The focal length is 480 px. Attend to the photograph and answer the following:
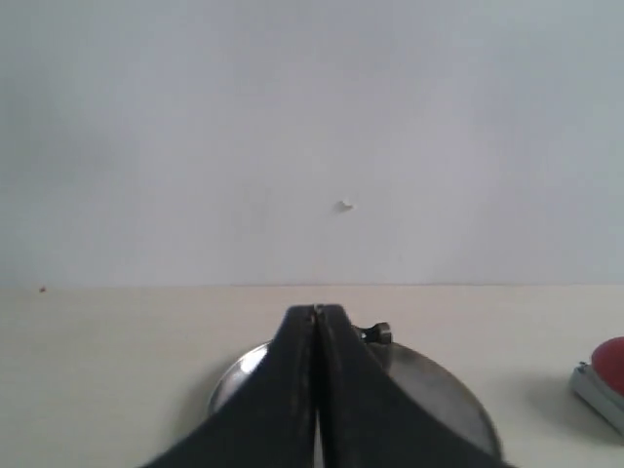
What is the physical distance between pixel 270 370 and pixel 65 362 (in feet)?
1.664

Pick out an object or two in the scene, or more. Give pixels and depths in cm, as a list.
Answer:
- red button [610,362]: 47.3 cm
- plate [444,390]: 49.3 cm

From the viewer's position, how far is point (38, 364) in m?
0.501

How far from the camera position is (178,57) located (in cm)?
55.0

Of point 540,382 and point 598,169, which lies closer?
point 540,382

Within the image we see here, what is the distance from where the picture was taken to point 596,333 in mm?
621

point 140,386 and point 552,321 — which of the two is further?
point 552,321

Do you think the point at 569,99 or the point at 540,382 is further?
the point at 569,99

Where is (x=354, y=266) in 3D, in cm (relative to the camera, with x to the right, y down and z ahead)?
(6.4, 7.9, 69.4)

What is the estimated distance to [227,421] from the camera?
6.9cm

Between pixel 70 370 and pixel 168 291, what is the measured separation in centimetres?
17.5

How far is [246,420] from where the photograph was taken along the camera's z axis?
7.0 cm

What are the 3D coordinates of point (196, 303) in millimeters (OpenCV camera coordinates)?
(-148, 119, 628)

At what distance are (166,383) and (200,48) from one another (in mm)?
365

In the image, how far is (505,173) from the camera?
2.190 feet

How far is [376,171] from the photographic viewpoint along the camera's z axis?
64.0cm

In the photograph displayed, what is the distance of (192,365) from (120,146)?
0.271 meters

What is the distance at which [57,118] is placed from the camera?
55.9 cm
